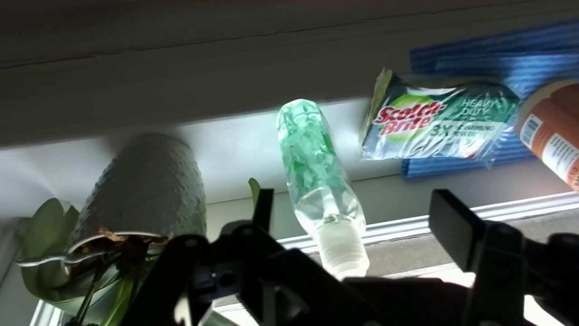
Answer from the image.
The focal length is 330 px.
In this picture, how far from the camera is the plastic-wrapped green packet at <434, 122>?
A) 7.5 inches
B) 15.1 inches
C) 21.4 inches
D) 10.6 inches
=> D
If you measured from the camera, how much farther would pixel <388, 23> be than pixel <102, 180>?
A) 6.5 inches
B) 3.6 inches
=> A
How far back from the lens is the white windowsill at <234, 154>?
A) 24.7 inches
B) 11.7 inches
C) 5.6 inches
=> B
